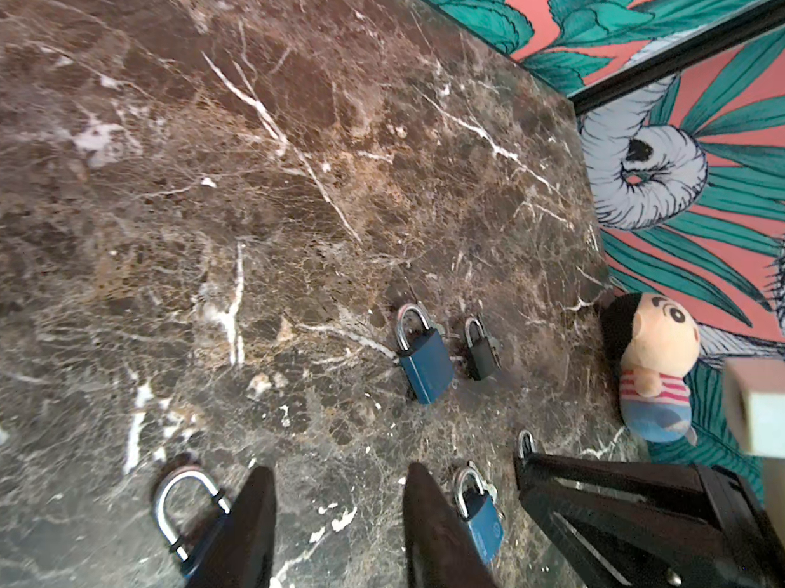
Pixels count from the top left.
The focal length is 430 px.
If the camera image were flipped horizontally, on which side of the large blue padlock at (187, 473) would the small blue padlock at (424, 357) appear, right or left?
left

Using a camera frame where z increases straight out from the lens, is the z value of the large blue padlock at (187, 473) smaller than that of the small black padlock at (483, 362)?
yes

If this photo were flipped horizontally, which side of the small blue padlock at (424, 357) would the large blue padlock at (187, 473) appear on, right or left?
right

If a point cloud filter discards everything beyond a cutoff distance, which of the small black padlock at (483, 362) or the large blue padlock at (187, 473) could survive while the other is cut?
the large blue padlock

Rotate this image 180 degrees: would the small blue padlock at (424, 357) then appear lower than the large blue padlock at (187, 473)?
yes

